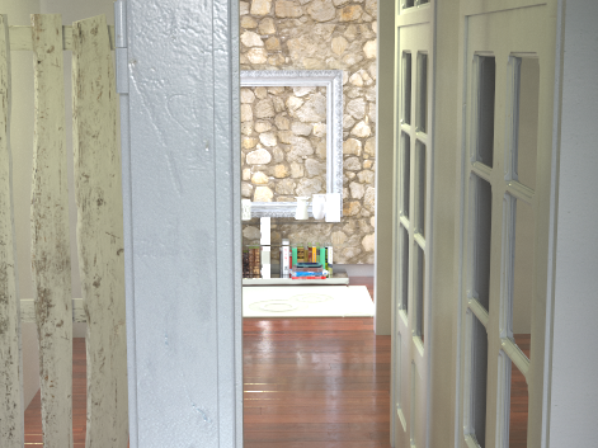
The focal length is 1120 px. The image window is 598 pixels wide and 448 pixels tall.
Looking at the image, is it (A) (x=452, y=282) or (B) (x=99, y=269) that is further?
(B) (x=99, y=269)

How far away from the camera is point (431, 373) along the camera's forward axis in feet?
14.4

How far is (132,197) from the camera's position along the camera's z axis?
126 cm

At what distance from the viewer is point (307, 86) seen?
9624 millimetres

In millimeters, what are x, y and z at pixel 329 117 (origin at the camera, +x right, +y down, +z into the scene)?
(259, -909, 9618)

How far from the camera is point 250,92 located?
9.61 meters

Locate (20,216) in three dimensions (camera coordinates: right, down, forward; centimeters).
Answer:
(-153, -4, 618)

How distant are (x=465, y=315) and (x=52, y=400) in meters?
1.63

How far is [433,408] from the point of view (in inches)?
170

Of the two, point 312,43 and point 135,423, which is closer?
point 135,423

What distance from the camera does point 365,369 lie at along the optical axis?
7.03 m

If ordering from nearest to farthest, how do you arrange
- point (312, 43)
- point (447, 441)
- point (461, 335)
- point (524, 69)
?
point (461, 335)
point (447, 441)
point (524, 69)
point (312, 43)

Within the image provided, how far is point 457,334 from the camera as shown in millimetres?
3740

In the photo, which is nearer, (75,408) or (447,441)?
(447,441)

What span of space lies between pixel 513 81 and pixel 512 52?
3.2 inches

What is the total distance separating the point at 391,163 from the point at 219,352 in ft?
21.2

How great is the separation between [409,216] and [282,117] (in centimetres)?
476

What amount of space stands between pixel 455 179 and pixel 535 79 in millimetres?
4057

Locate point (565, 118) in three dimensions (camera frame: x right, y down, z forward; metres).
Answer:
(0.58, -0.23, 2.47)

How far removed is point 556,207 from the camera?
8.23 feet

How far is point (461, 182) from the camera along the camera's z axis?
3.66m

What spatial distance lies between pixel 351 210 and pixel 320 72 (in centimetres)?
122

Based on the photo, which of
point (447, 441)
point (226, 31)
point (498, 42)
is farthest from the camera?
point (447, 441)
